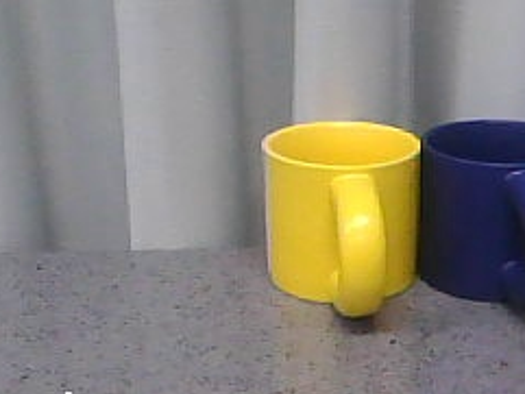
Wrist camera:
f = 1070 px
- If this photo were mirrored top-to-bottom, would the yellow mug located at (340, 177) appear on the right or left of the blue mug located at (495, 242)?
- Left
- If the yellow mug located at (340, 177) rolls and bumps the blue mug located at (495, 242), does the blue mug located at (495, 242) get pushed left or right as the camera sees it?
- Right
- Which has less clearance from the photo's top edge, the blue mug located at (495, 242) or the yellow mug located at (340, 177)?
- The yellow mug
